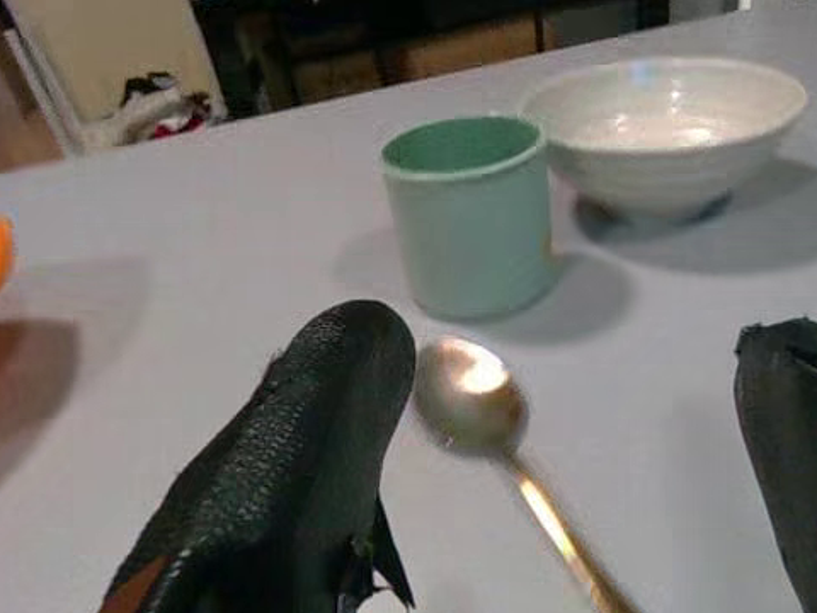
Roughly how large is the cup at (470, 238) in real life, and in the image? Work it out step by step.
Physical span ≈ 10.4 cm
Edges: (459, 118), (478, 318)
Apparent span = √((478 − 459)² + (318 − 118)²) = 201 px
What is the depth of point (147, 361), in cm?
33.7
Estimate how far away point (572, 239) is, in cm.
39.0
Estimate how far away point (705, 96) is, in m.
0.430
